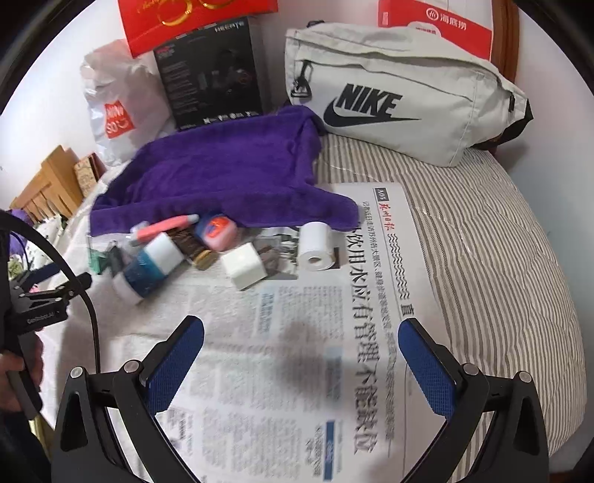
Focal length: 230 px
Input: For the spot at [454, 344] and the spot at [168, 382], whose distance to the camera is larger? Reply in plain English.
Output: Of the spot at [454, 344] and the spot at [168, 382], the camera is farther from the spot at [454, 344].
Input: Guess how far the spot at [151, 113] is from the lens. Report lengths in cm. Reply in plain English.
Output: The distance from the camera to the spot at [151, 113] comes out to 34.4 centimetres.
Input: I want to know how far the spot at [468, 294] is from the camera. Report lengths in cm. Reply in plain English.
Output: The spot at [468, 294] lies at roughly 16.4 centimetres from the camera.
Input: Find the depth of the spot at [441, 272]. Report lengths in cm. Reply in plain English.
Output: Seen from the camera, the spot at [441, 272] lies at a depth of 18.1 centimetres.
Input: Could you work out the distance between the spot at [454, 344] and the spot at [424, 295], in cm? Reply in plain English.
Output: The actual distance between the spot at [454, 344] and the spot at [424, 295] is close to 5.0 centimetres.
